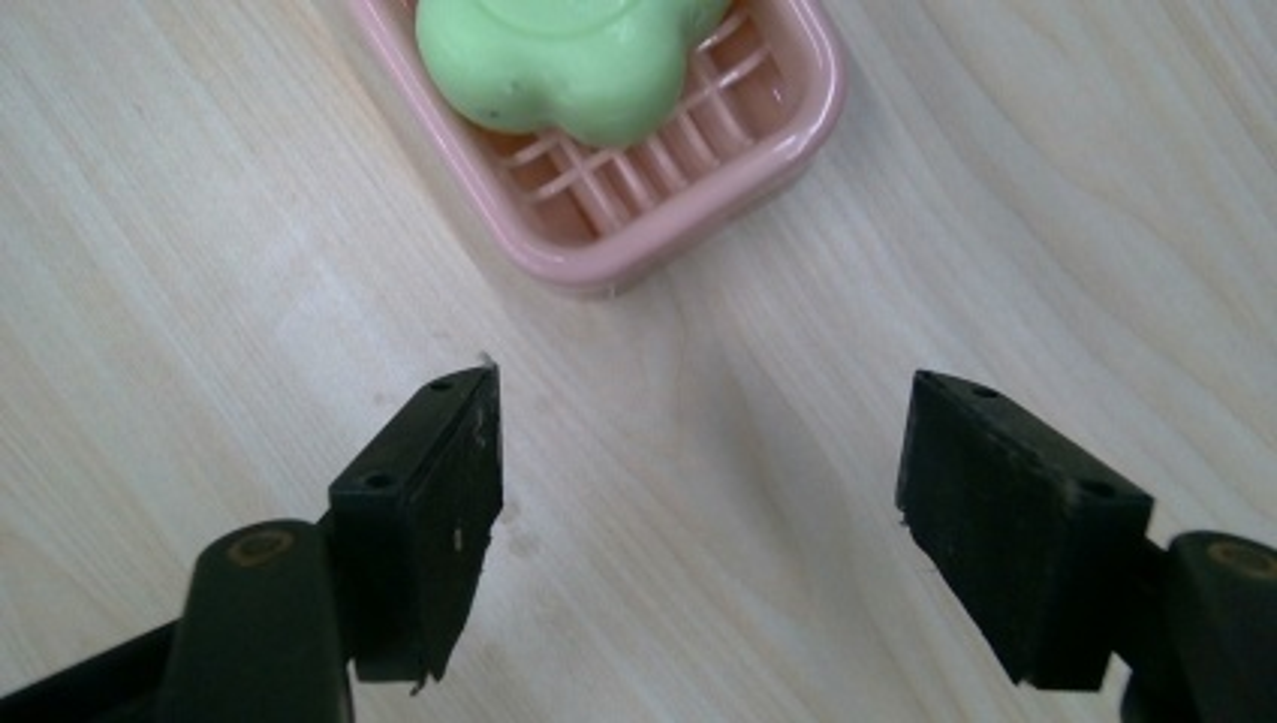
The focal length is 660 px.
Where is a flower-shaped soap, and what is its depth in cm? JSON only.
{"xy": [537, 64], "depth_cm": 12.0}
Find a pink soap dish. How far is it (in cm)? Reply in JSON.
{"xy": [591, 212], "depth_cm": 16.2}
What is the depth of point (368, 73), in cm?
17.1
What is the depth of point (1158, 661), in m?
0.062
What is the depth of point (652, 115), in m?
0.127
